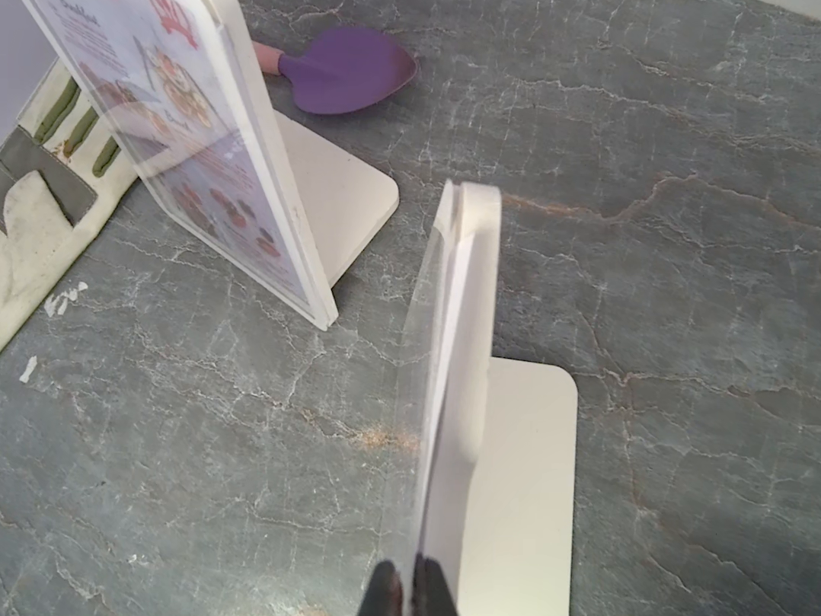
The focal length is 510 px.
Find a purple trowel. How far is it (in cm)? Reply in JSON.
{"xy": [352, 70], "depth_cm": 37.6}
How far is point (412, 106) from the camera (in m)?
0.370
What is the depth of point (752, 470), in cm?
27.3
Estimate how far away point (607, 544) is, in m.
0.277
